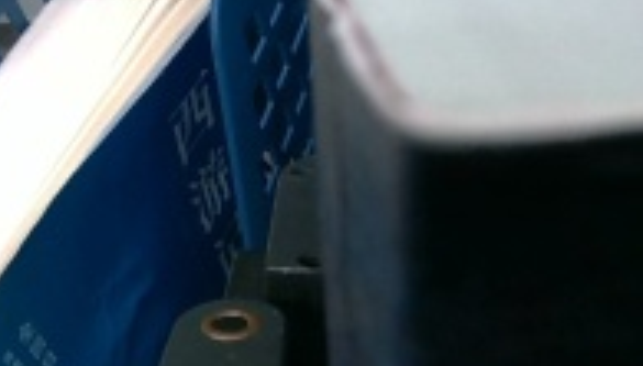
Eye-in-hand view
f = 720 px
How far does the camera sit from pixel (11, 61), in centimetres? 21.5
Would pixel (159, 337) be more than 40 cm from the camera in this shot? No
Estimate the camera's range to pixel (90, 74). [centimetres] 20.4
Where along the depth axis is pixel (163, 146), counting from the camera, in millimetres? 212
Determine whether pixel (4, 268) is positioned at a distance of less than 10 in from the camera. Yes
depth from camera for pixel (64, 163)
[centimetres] 17.7
